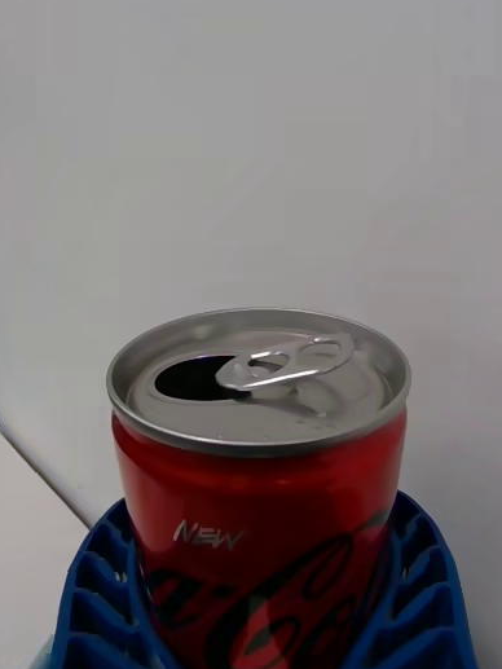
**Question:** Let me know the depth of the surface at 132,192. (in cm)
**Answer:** 28.0 centimetres or so.

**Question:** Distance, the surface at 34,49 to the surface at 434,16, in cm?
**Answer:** 26.2 centimetres or so.

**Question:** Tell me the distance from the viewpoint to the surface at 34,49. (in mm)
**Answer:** It's about 308 millimetres away.

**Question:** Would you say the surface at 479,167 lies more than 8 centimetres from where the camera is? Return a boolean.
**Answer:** True

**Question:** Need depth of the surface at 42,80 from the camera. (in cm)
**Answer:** Depth: 31.3 centimetres.

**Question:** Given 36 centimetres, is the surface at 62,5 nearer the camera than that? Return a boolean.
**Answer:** True

